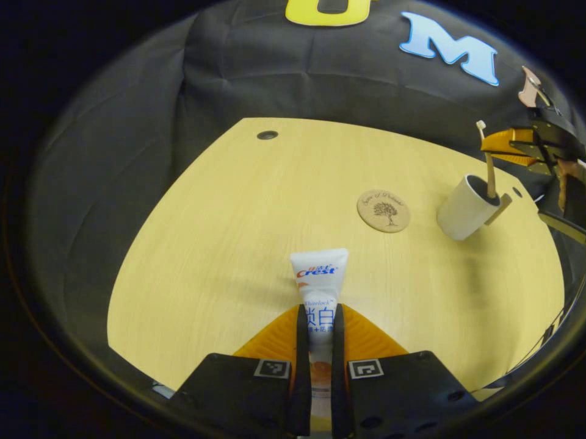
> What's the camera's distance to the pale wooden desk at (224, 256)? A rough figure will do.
29 cm
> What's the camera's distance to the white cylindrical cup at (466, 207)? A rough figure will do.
23 cm
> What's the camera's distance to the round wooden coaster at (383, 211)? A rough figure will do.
34 cm
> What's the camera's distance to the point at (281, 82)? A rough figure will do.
62 cm
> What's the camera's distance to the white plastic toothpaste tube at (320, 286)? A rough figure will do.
14 cm
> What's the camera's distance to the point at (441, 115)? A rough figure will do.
50 cm
